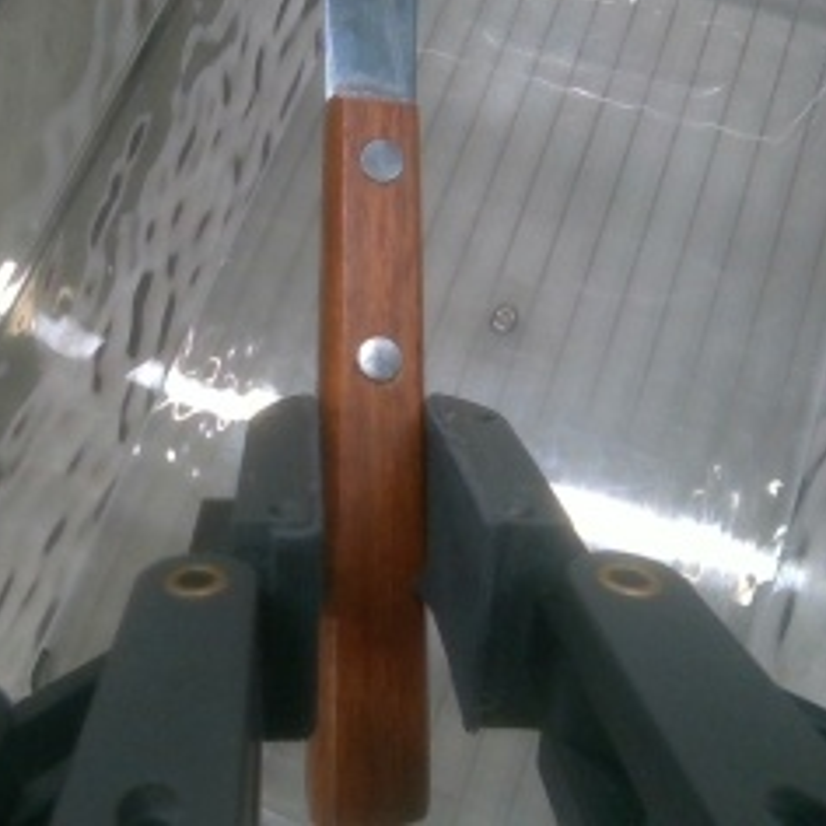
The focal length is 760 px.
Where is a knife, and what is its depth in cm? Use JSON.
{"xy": [369, 747], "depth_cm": 8.3}
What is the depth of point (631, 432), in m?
0.182
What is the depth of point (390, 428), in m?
0.089
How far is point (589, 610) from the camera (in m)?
0.063
